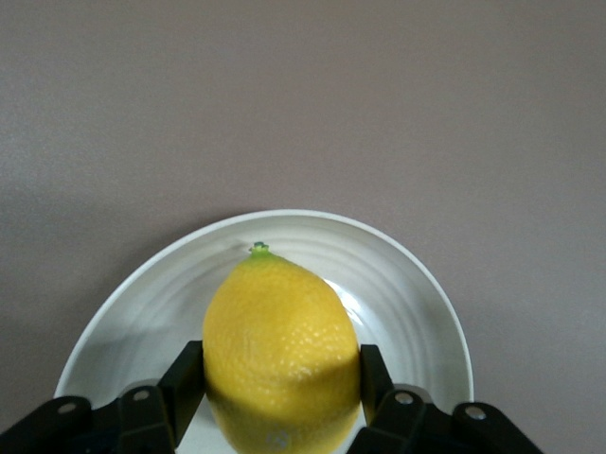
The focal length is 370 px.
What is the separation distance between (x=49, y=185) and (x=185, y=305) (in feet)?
0.252

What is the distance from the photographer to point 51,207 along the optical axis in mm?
155

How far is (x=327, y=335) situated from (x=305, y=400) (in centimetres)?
2.3

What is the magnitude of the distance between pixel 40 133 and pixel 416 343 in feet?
0.648

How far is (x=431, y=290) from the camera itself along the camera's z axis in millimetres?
178

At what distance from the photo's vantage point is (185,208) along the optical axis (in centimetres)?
16.9

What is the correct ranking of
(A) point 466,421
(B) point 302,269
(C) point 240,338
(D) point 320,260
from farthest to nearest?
1. (D) point 320,260
2. (B) point 302,269
3. (C) point 240,338
4. (A) point 466,421

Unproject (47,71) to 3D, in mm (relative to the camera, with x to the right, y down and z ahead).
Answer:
(-110, -68, 155)

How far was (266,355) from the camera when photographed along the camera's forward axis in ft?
0.405

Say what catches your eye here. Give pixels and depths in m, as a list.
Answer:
- lemon (281, 351): 0.124 m

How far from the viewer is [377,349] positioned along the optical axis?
0.148m

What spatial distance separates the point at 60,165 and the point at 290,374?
0.130 meters

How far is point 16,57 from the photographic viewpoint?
0.152m

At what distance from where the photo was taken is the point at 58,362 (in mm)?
156

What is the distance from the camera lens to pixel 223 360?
12.9 centimetres

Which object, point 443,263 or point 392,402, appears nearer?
point 392,402

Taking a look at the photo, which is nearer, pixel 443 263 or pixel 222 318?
pixel 222 318

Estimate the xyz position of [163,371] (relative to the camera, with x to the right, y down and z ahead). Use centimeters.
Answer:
(-6.3, 6.2, 16.1)
